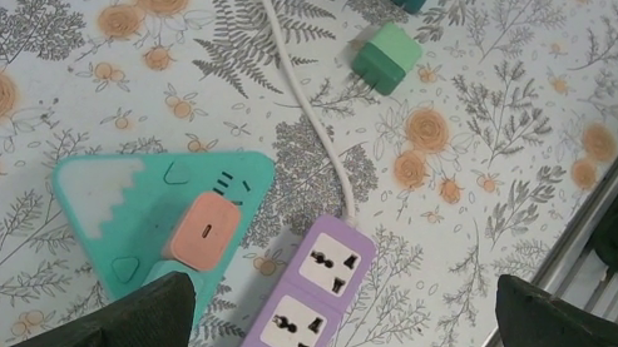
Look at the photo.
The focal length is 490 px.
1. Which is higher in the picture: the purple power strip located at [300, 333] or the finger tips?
the finger tips
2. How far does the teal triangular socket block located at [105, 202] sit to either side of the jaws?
left 141 mm
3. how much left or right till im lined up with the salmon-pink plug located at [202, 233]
left 77 mm
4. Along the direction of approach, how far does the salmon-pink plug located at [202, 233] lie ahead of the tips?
roughly 86 mm
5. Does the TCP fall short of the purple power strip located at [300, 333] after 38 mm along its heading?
yep
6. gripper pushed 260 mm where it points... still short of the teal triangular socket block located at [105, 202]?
nope
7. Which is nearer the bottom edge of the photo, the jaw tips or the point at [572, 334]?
the point at [572, 334]
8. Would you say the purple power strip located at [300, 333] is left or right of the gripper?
left
